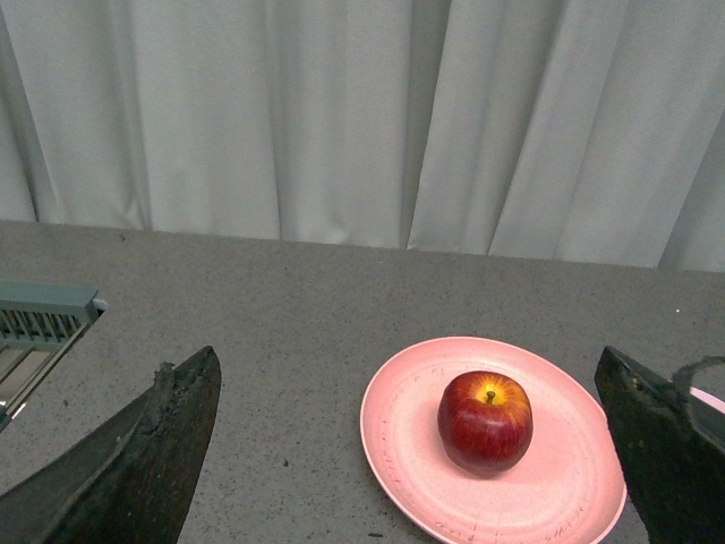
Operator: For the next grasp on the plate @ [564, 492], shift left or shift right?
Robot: Right
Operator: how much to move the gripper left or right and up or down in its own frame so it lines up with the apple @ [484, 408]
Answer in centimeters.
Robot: Right: 8.7 centimeters, down: 19.9 centimeters
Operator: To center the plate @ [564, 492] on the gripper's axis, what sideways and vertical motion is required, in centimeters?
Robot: Right: 15.9 centimeters, down: 27.3 centimeters
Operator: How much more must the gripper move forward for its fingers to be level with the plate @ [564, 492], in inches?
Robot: 6.1 inches
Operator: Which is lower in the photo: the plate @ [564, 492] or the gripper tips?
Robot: The plate @ [564, 492]
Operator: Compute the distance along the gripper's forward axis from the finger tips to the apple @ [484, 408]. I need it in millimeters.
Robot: 178 millimeters
